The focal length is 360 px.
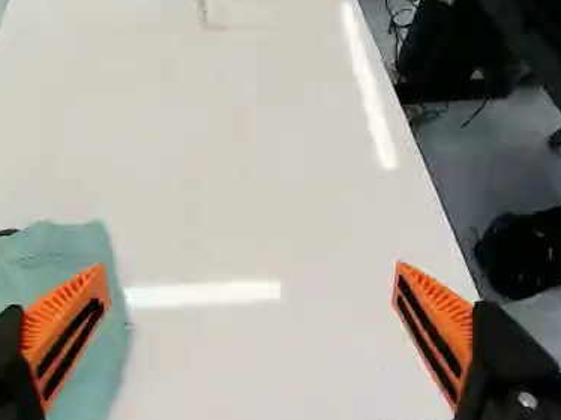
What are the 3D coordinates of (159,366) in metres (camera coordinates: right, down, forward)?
(-0.112, 0.146, 0.329)

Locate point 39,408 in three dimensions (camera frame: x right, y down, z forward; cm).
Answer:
(-8.2, 6.8, 11.7)

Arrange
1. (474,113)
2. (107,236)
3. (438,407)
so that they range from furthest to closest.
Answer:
(474,113)
(107,236)
(438,407)

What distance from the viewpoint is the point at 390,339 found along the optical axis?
36.1cm

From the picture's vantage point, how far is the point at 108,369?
315 millimetres

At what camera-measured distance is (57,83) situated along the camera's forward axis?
1.575ft

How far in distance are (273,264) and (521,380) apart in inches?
11.02

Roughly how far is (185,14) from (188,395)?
21.81 inches

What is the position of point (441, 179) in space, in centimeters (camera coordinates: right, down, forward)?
(60.1, -11.7, 140.2)

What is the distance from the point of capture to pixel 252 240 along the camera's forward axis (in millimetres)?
396

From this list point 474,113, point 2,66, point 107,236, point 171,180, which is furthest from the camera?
point 474,113

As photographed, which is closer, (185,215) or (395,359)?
(395,359)

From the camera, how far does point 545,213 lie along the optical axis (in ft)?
3.73

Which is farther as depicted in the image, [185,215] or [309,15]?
[309,15]

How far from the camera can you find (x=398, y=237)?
41.4cm

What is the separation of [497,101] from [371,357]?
1636mm

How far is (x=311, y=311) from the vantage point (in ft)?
1.20

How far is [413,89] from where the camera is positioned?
1555 mm

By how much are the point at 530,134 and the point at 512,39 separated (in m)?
0.87

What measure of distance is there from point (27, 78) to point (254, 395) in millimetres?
520

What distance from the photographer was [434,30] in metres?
1.35

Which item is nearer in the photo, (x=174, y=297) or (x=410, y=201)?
(x=174, y=297)

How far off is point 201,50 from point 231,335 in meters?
0.42
